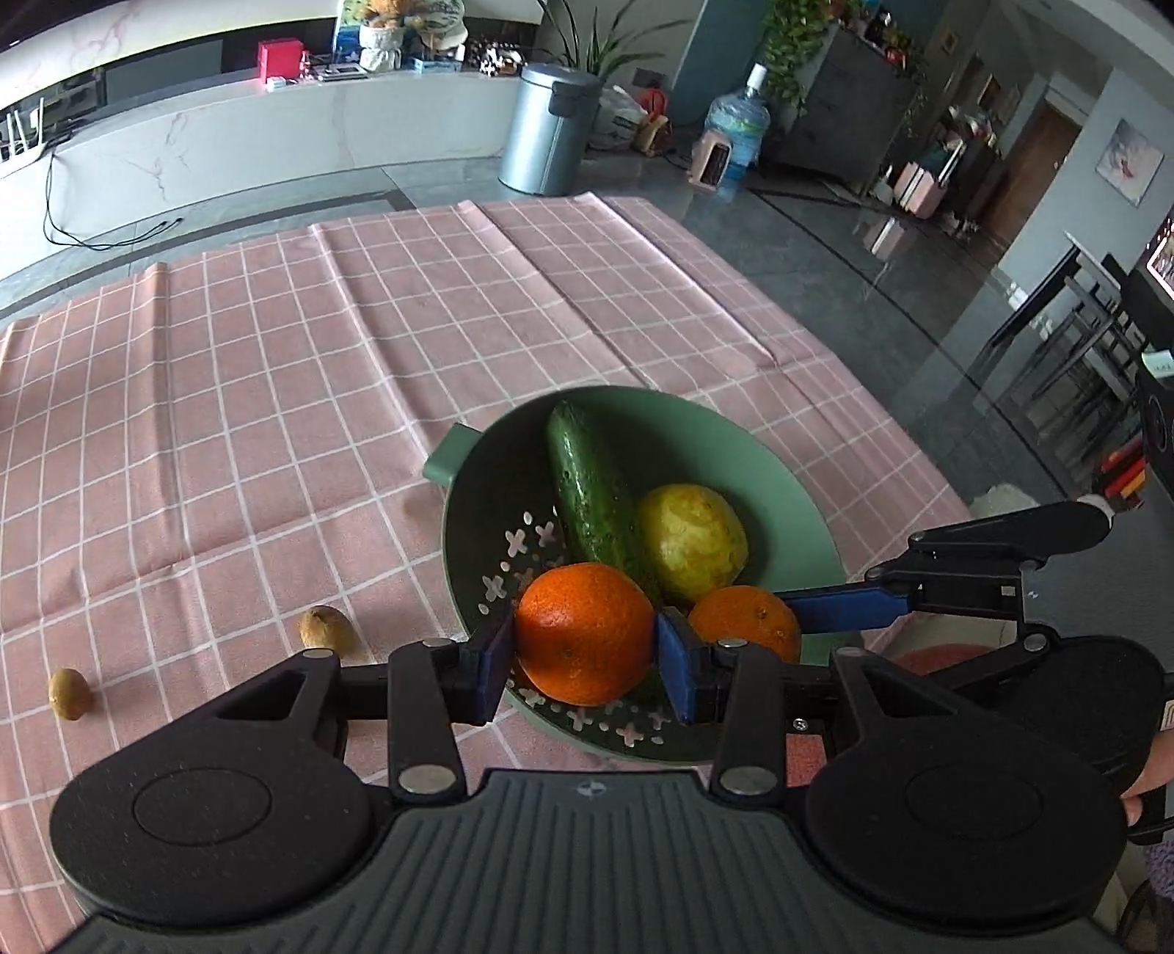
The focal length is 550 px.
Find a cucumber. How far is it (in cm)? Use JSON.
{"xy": [596, 508], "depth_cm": 25.9}
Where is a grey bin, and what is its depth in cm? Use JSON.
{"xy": [556, 100], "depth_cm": 123.8}
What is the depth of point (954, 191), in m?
3.36
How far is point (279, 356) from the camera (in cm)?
34.3
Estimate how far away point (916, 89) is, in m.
2.25
